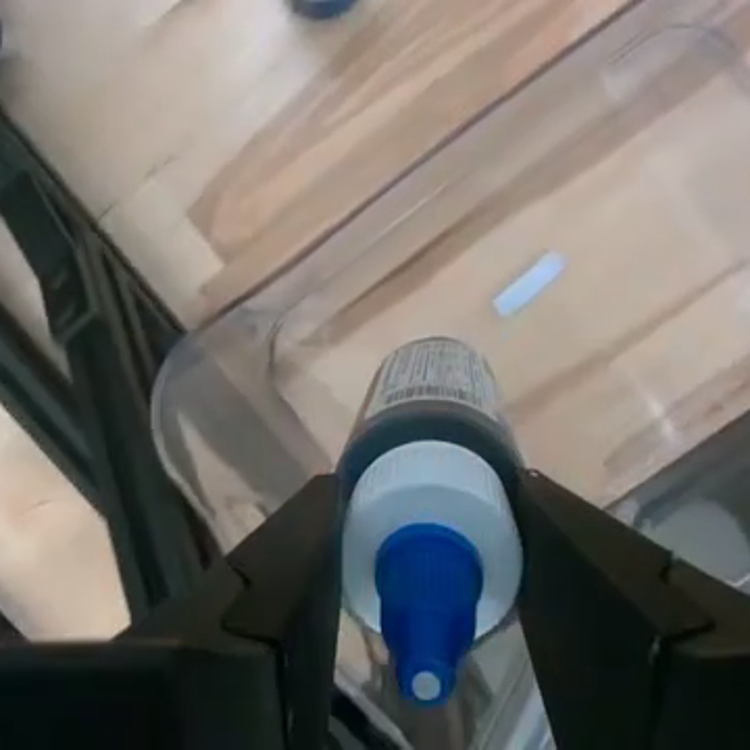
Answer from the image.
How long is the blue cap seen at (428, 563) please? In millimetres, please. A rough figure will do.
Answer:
23 mm
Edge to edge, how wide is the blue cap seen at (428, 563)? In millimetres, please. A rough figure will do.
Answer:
12 mm
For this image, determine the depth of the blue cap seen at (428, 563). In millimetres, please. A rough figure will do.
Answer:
88 mm
